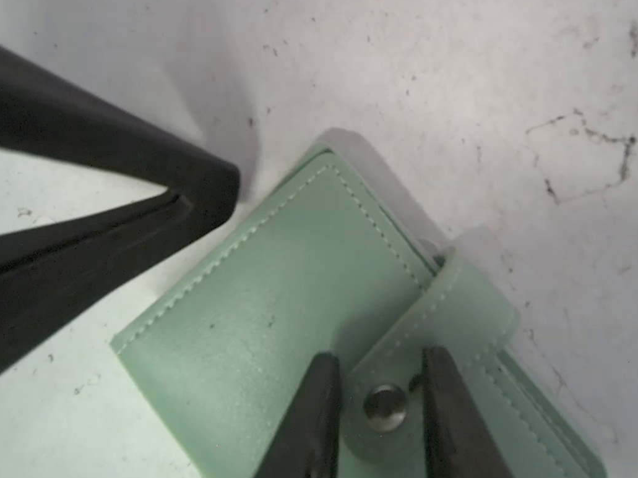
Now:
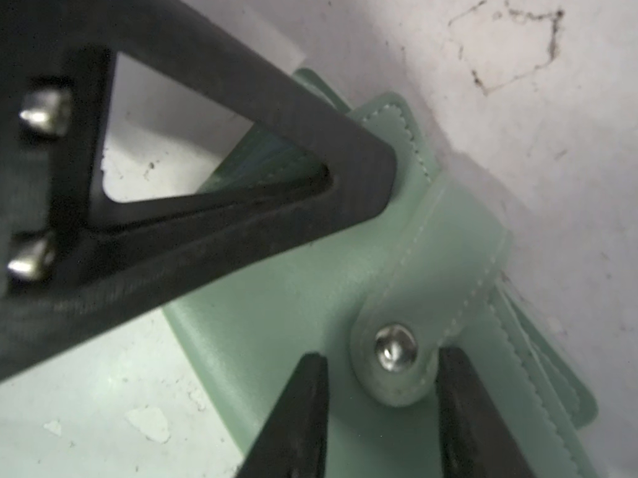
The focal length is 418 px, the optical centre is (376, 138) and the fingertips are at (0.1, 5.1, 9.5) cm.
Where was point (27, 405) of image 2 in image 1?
out of view
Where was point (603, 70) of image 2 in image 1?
out of view
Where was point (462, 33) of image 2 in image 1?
[539, 143]
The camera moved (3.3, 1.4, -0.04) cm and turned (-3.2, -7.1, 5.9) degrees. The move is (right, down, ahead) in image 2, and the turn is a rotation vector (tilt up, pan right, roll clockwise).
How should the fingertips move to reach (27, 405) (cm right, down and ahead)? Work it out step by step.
In image 1: out of view, so can't triangulate
Depth: about 15.4 cm
Right of the camera: about -12.9 cm
Down from the camera: about 9.2 cm
Offset = (right, down, depth) - fingertips = (-12.9, 9.2, 15.4) - (0.1, 5.1, 9.5) = (-13.0, 4.1, 5.9) cm
Between the fingers? no
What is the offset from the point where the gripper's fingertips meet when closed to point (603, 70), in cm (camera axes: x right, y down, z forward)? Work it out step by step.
In image 1: out of view, so can't triangulate
Depth: about 9.2 cm
Right of the camera = (x - centre x) * depth / focal length = (603 - 376) * 9.2 / 418 = 5.0 cm
Down from the camera = (y - centre y) * depth / focal length = (70 - 138) * 9.2 / 418 = -1.5 cm
Offset = (right, down, depth) - fingertips = (5.0, -1.5, 9.2) - (0.1, 5.1, 9.5) = (4.9, -6.6, -0.3) cm
Between the fingers? no
